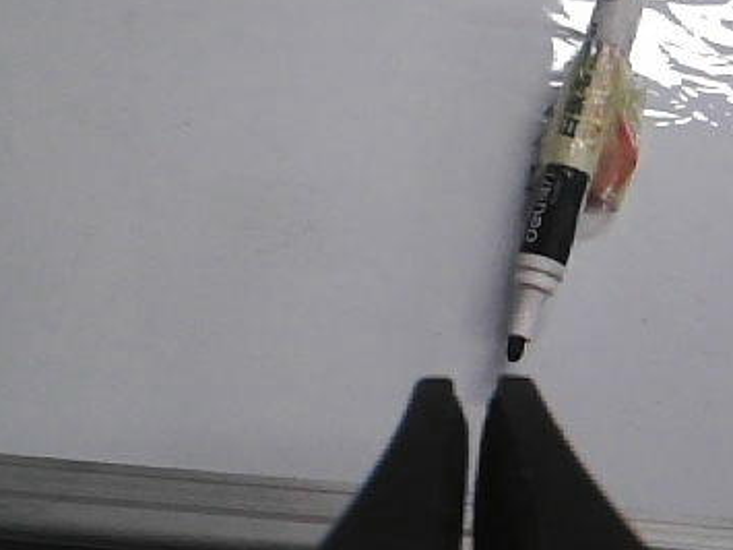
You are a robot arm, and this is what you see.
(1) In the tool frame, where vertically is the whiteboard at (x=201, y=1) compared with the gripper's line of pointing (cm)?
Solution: up 0.4 cm
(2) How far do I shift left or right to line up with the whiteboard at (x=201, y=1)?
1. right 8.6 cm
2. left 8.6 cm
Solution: 2
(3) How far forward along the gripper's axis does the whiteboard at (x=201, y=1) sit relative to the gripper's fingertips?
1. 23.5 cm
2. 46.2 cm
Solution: 1
